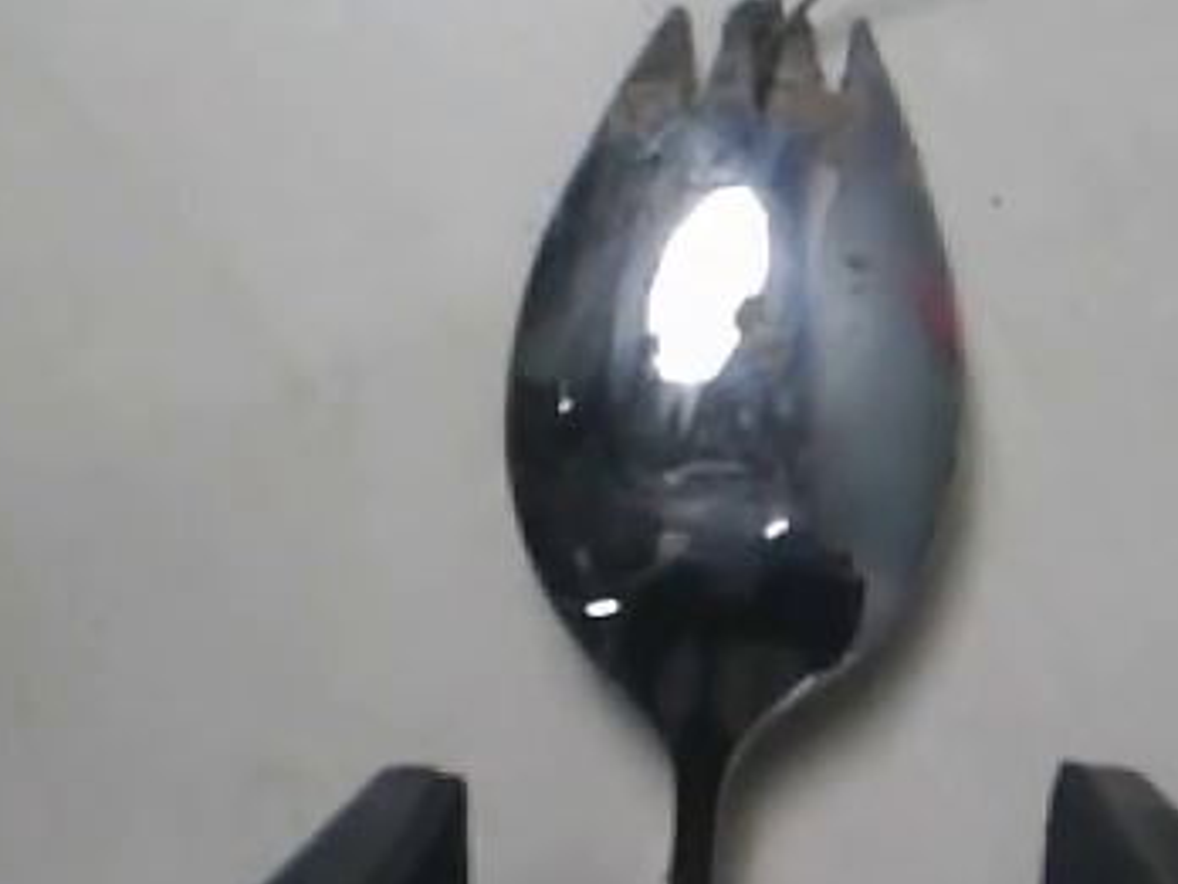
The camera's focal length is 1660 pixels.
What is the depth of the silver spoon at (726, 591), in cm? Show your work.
True span ≈ 3.2 cm
Opposite edges: (543, 591), (919, 591)
Span in pixels = 919 − 543 = 376 px
Depth = focal length × true span ÷ span in pixels = 1660 × 3.2 ÷ 376 = 14.1 cm
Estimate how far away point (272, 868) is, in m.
0.151
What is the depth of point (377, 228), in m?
0.153
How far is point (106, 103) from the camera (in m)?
0.154
